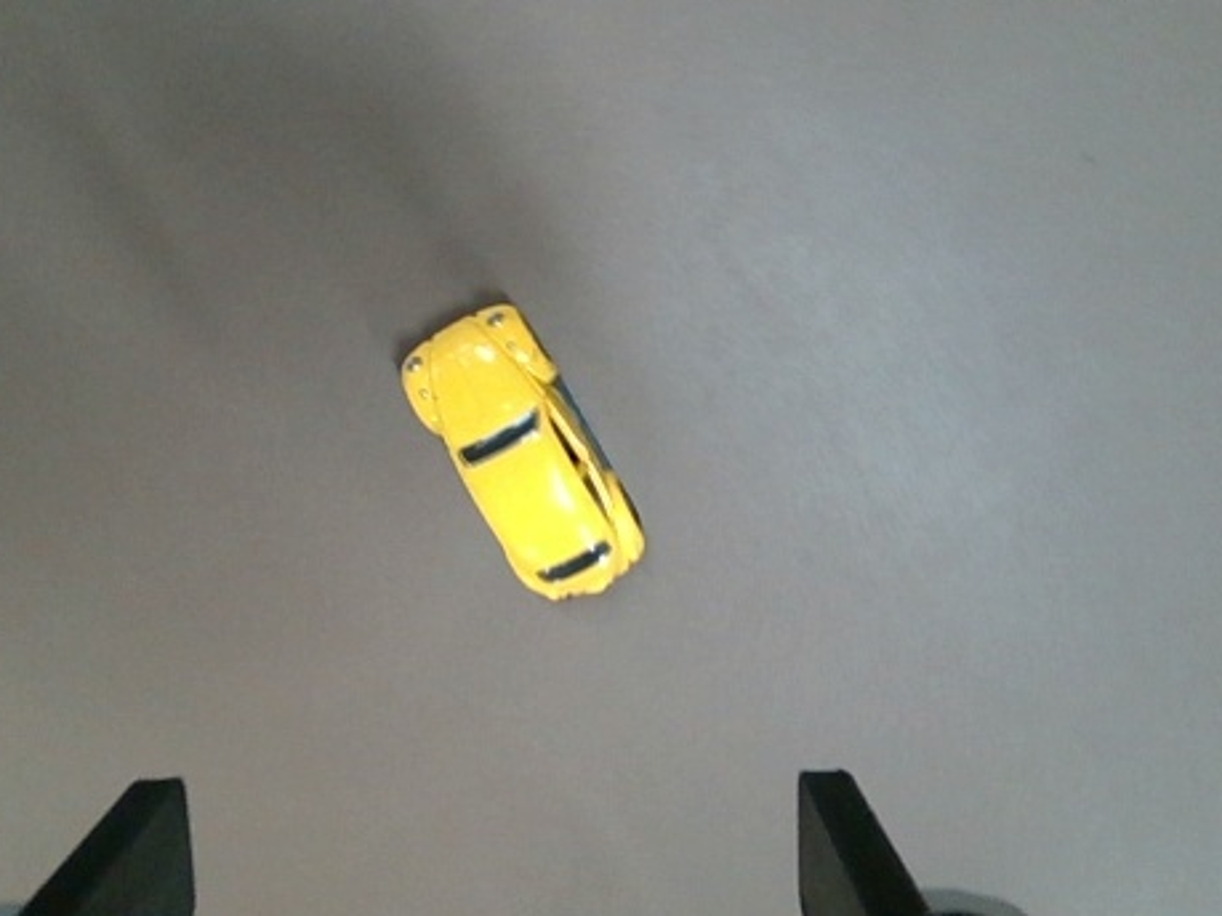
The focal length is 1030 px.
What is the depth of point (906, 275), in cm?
34.4
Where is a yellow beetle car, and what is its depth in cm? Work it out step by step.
Location: (485, 387)
Edges: (447, 328), (606, 584)
Size in pixels = √((606 − 447)² + (584 − 328)²) = 301 px
True size ≈ 9.8 cm
Depth = focal length × true size ÷ size in pixels = 1030 × 9.8 ÷ 301 = 33.5 cm
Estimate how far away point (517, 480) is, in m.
0.327
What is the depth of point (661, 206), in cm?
34.3
